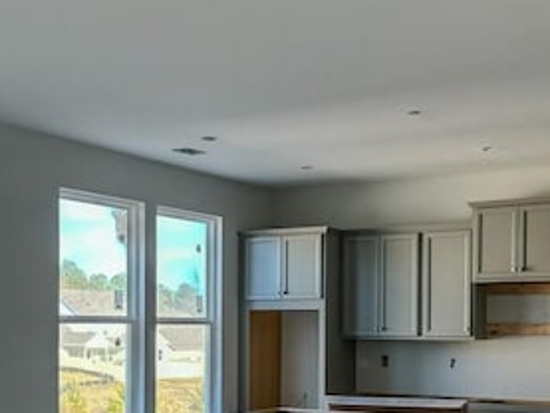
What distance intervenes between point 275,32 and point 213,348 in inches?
160

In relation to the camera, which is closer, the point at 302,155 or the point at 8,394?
the point at 8,394

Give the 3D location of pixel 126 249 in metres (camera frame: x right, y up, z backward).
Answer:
(-1.12, -0.33, -6.76)

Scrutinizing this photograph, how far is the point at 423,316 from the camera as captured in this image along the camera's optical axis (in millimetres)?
7251

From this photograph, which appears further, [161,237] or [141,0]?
[161,237]

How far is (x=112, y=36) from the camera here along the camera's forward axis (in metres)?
4.07

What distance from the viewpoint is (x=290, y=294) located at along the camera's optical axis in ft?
25.0

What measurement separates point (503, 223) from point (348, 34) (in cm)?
328

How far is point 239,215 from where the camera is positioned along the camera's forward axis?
7.99m

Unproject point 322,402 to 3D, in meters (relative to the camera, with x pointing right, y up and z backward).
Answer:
(0.41, -1.67, -7.53)

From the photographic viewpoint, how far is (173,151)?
21.8ft

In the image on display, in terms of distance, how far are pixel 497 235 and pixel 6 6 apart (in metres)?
4.33

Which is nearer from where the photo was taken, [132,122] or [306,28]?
[306,28]

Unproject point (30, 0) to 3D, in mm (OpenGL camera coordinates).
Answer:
(-955, 795, -3639)

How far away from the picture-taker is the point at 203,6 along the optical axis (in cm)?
369

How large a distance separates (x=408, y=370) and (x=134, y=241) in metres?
2.62

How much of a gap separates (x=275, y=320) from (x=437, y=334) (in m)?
1.75

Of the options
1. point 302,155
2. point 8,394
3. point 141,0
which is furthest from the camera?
point 302,155

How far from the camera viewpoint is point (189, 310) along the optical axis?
7.37m

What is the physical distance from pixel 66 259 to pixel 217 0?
312cm

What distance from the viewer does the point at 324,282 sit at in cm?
749

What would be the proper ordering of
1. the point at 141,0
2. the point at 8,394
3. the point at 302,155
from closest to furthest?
the point at 141,0 < the point at 8,394 < the point at 302,155

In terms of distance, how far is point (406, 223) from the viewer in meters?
7.74
